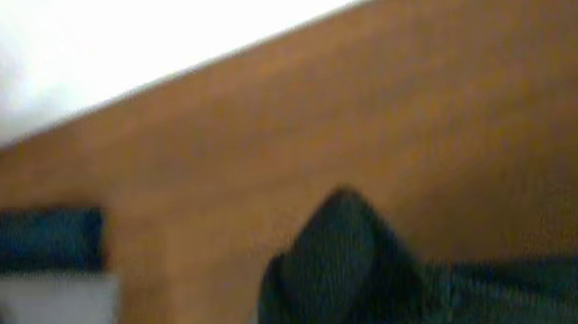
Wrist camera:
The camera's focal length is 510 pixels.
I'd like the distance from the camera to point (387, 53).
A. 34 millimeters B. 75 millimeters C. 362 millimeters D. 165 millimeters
C
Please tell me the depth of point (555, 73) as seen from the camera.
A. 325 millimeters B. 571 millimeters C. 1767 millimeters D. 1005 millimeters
A
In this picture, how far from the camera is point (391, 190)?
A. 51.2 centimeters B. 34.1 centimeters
B
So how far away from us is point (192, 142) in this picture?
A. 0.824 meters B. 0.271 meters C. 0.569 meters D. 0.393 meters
D
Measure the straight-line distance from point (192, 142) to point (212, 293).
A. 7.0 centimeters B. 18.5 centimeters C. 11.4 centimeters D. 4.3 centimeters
C
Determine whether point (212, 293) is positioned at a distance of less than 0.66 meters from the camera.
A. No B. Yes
B
